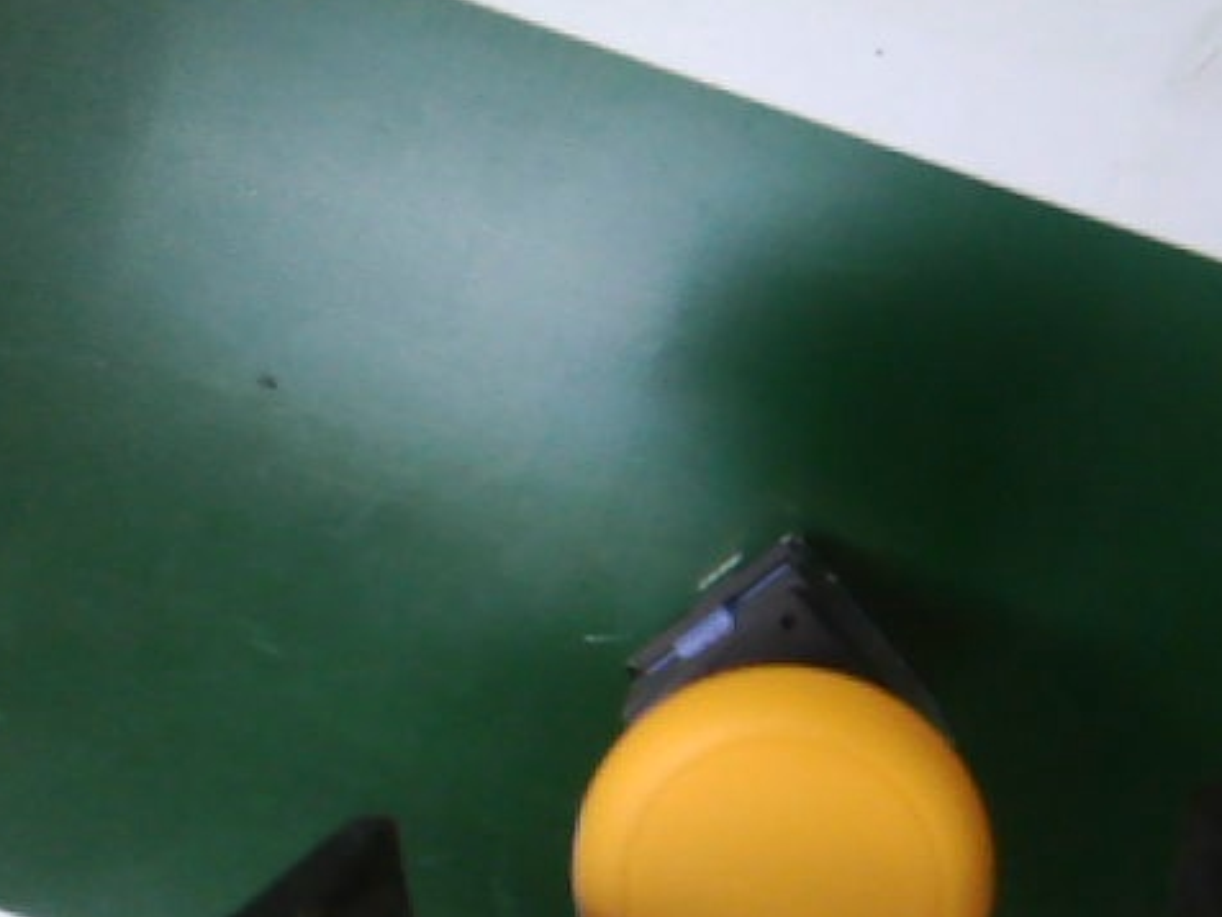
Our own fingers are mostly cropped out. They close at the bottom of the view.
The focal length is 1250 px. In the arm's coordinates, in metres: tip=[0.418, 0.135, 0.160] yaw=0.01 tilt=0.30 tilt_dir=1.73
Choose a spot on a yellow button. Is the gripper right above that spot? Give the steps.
Yellow button: at (786, 869)
Going straight down, the gripper lands at: (806, 902)
Error right in the picture ≈ -0.001 m
Error up in the picture ≈ 0.005 m
Picture right, in the arm's axes = (cos(yaw), sin(yaw)) = (cos(0.01), sin(0.01)) = (1.000, 0.010)
Picture up, in the arm's axes = (-sin(yaw), cos(yaw)) = (-0.010, 1.000)
Move = error right · picture right + error up · picture up = -0.001 · (1.000, 0.010) + 0.005 · (-0.010, 1.000) = (-0.001, 0.005) m
Goal = tip + move = (0.418, 0.135) + (-0.001, 0.005) = (0.417, 0.140) m
Length of the move = √((-0.001)² + 0.005²) = 0.005 m
Lined up (within 0.02 m)? 0.005 < 0.02, so yes
